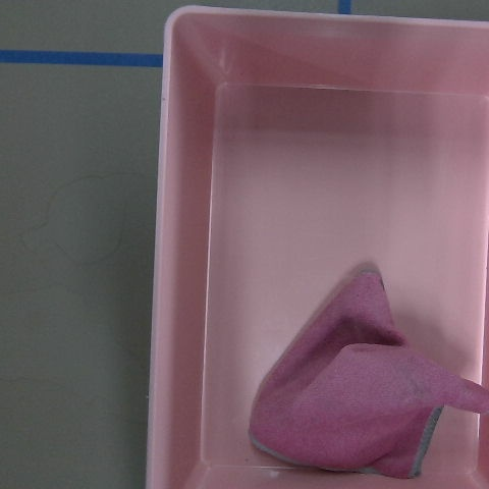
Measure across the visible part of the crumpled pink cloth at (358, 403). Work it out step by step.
Real size ≈ 14.3 cm
Endpoints: (295, 336), (420, 469)
Size in the image = sqrt((420 - 295)^2 + (469 - 336)^2) = 183 px
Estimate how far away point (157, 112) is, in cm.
37.3
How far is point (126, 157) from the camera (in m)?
0.37
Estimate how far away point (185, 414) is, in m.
0.33
